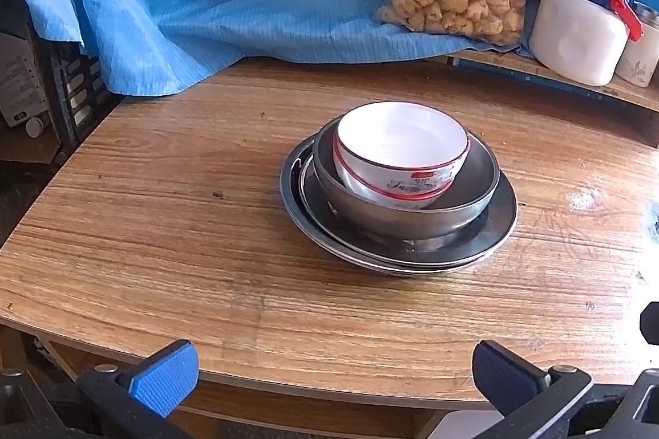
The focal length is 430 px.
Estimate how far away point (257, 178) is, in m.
0.344
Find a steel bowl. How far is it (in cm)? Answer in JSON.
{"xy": [468, 196], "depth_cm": 26.4}
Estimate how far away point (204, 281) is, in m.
0.266
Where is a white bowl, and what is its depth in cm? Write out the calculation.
Location: (408, 150)
Edges: (337, 131), (460, 166)
Apparent size = √((460 - 337)² + (166 - 131)²) = 128 px
True size ≈ 8.3 cm
Depth = focal length · true size / apparent size = 430 · 8.3 / 128 = 27.9 cm
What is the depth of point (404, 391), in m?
0.227
